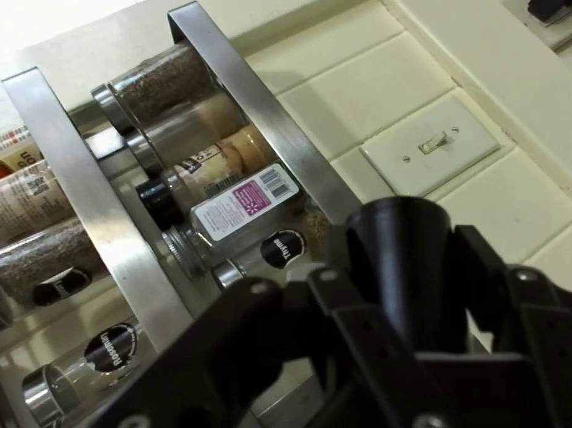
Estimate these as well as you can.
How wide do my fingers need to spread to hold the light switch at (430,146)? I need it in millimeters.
71
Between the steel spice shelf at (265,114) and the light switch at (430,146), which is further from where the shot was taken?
light switch
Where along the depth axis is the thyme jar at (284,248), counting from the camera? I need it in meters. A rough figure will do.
0.30
